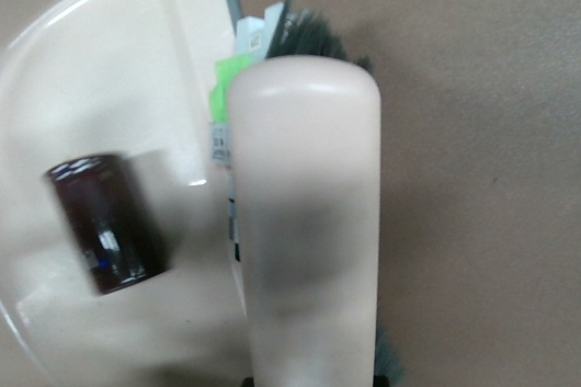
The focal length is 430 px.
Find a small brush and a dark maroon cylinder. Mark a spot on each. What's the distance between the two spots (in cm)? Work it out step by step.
Small brush: at (308, 242), depth: about 11.7 cm
Dark maroon cylinder: at (106, 226), depth: about 17.1 cm
Offset across the image: about 8.7 cm
Depth offset = 17.1 - 11.7 = 5.4 cm
Total distance = sqrt(offset across the image^2 + depth offset^2) = sqrt(8.7^2 + 5.4^2) = 10.2 cm
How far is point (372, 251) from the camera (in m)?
0.128
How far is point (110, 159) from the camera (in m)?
0.174
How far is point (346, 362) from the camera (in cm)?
13.0
